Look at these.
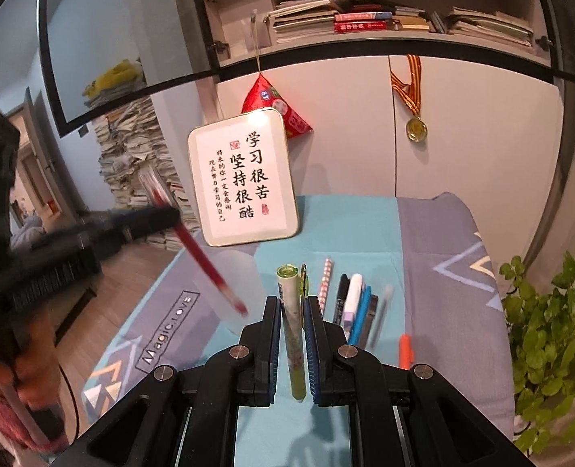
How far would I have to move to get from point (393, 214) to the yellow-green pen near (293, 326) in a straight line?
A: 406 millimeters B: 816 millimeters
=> A
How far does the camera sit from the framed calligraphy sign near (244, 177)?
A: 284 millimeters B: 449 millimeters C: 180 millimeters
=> B
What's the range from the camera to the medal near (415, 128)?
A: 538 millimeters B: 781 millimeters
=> A
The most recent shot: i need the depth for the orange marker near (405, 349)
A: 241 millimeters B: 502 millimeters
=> A
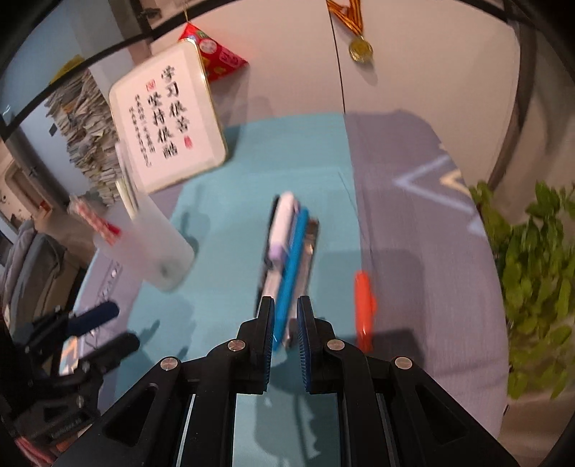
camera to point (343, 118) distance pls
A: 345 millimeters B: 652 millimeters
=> A
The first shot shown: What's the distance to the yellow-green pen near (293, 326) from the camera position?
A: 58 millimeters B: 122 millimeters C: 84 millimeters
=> B
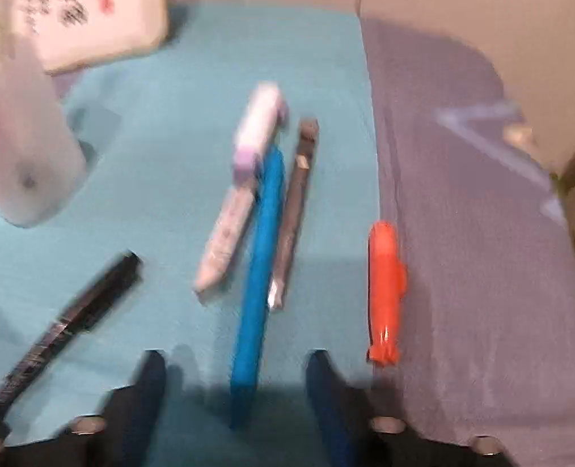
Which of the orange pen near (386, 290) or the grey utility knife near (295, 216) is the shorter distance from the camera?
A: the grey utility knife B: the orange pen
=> B
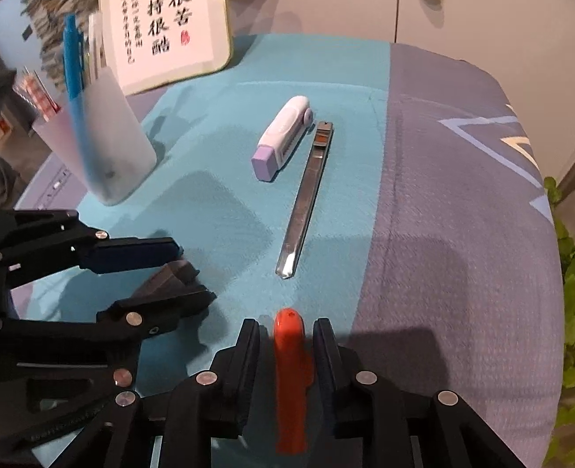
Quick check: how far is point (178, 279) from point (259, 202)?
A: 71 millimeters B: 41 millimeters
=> A
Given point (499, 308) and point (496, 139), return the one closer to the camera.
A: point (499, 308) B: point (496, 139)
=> A
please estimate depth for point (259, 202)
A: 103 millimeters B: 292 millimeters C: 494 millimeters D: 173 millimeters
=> D
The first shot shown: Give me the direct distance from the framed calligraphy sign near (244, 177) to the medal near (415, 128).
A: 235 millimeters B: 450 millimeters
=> B
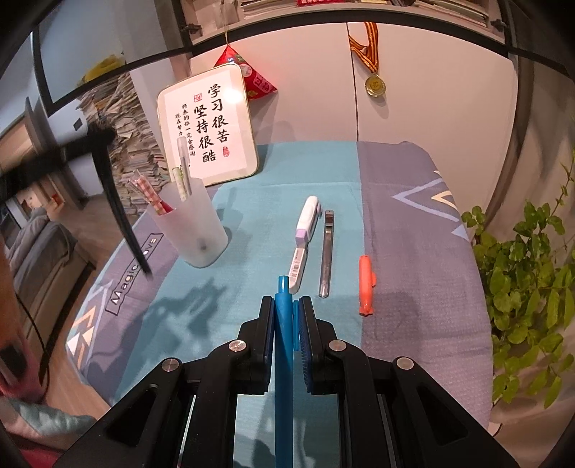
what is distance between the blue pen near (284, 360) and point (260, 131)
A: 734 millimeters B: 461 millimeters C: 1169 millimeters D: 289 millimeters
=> A
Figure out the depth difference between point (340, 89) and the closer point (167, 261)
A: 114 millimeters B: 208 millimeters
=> B
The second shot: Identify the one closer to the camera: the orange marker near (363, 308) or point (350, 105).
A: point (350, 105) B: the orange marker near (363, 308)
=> B
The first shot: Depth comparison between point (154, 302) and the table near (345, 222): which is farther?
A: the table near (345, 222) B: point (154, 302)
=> A
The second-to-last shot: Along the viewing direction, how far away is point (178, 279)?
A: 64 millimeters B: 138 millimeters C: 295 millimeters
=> B
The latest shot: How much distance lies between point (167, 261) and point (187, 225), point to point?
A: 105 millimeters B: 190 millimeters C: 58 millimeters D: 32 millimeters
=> A
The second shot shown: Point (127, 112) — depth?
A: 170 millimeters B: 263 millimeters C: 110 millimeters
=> B
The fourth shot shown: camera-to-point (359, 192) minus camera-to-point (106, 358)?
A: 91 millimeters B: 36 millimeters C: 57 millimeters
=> A
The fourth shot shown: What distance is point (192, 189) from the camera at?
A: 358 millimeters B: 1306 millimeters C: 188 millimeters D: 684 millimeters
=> C
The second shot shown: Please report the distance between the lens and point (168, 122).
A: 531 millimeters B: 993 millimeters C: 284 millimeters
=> C
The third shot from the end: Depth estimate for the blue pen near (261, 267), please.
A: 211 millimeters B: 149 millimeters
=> B
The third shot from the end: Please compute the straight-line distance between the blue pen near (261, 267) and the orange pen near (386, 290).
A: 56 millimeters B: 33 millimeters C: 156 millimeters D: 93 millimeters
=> A
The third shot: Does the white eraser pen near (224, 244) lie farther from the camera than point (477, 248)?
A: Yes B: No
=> B
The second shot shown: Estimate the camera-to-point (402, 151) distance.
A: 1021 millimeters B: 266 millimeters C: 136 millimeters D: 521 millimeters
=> B
